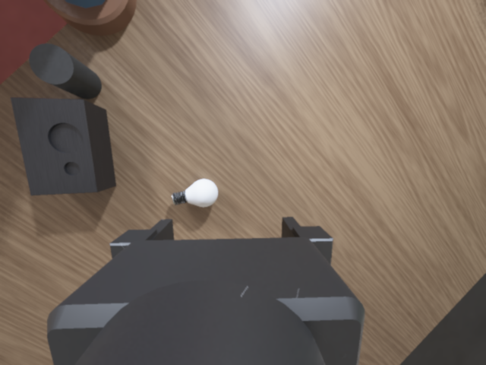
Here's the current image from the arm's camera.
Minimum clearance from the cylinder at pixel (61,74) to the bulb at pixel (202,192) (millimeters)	141 mm
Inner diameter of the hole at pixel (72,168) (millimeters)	14 mm
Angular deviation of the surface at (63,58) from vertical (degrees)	90°
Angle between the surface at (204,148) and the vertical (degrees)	90°
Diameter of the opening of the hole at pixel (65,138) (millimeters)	29 mm
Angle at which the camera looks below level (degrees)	76°
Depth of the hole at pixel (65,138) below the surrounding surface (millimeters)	3 mm
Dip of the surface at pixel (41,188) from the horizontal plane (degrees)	0°
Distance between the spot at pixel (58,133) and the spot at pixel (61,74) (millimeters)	55 mm
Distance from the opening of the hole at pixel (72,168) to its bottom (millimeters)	3 mm
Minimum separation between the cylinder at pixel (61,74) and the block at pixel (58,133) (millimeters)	11 mm
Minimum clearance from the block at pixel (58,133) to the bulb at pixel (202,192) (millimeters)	71 mm
